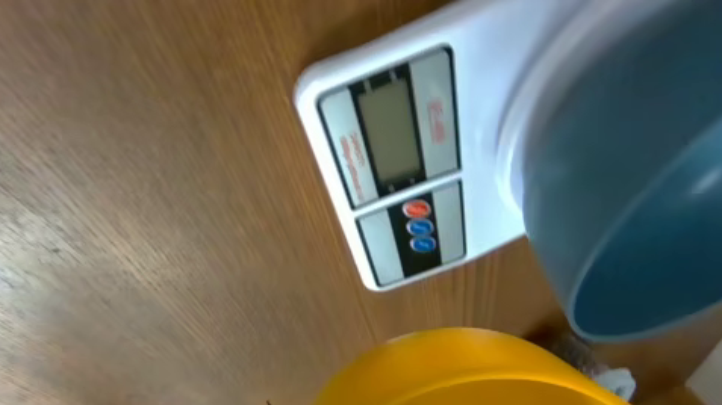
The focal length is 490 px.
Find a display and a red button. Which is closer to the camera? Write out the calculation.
Display: pixel (383, 103), depth ≈ 20.1 cm
Red button: pixel (417, 209), depth ≈ 25.3 cm
Comparison: 20.1 < 25.3
Closer: display
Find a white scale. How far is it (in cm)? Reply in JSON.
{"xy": [423, 106], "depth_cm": 20.6}
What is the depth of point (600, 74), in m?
0.18
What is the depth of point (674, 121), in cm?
14.9
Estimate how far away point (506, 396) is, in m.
0.10
